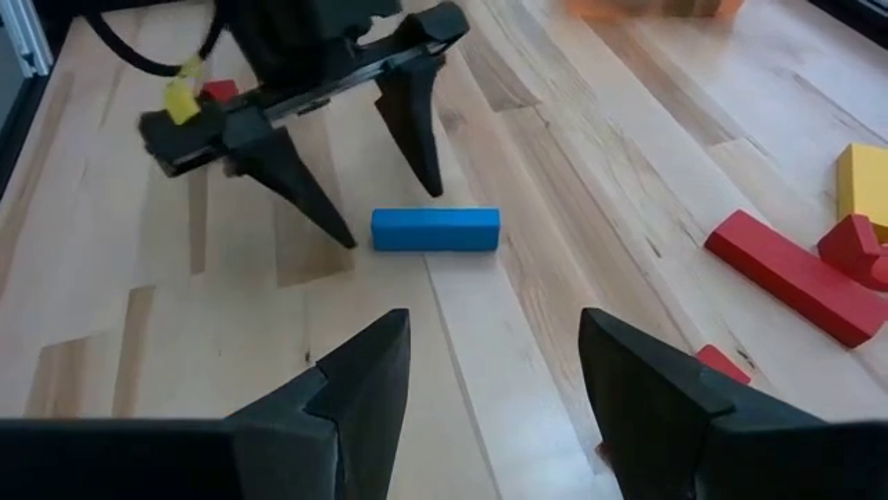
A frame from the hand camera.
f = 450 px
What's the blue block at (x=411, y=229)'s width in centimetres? About 2.5 cm
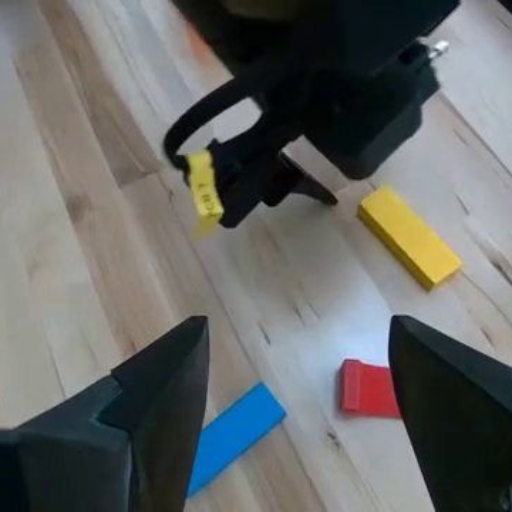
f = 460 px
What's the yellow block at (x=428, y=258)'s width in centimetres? About 2.8 cm
